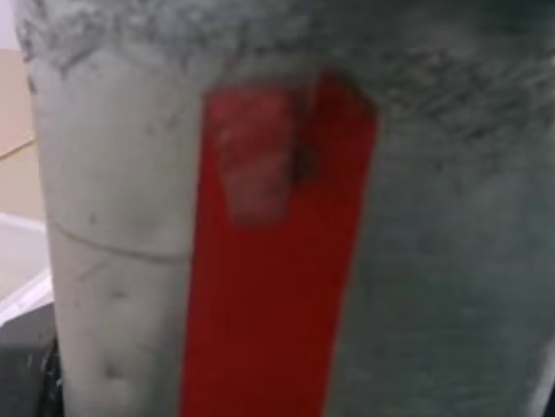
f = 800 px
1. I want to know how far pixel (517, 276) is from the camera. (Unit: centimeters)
Approximately 5.8 centimeters.
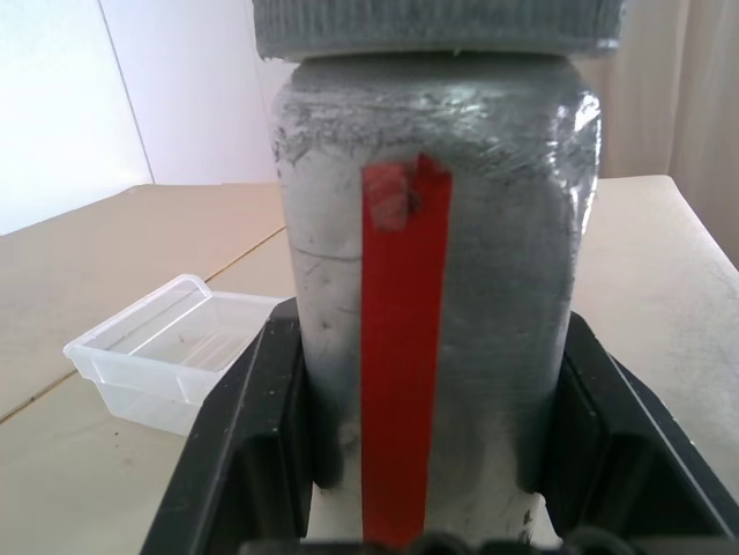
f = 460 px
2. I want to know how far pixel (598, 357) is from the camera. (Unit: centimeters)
Approximately 6.9 centimeters.
